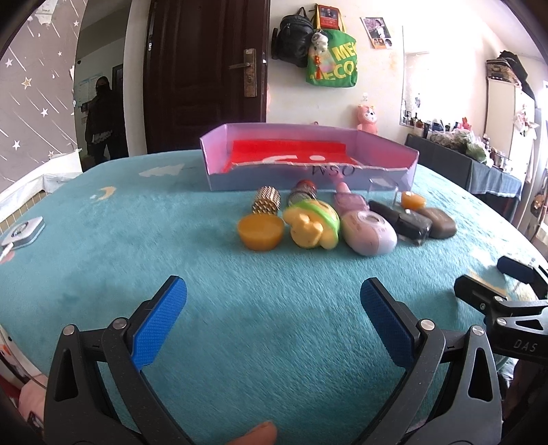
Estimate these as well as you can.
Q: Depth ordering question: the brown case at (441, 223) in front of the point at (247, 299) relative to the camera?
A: No
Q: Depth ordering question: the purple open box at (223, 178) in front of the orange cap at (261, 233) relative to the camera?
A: No
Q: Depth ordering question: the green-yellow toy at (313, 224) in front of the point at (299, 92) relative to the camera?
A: Yes
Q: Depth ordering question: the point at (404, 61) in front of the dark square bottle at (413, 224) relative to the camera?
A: No
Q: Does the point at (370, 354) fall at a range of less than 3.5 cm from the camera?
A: No
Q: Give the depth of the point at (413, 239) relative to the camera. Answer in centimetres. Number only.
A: 17
